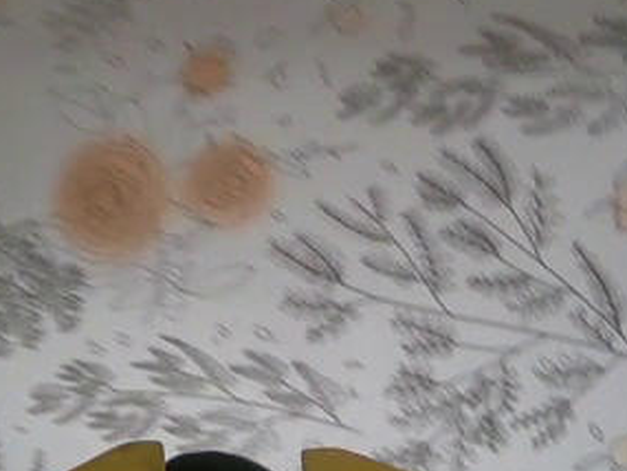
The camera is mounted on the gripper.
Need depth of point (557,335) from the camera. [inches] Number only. 10
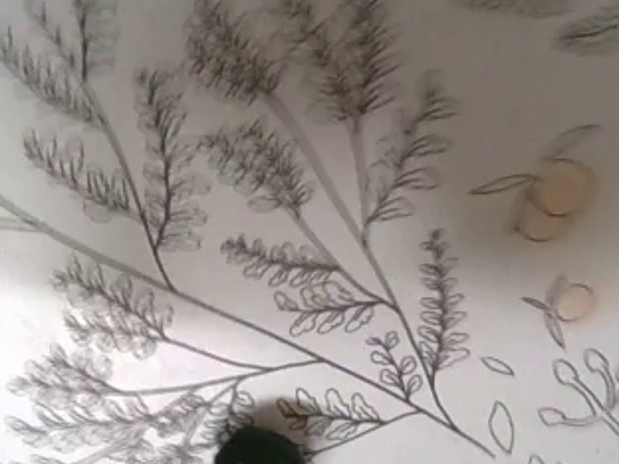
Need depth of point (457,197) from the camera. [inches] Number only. 5
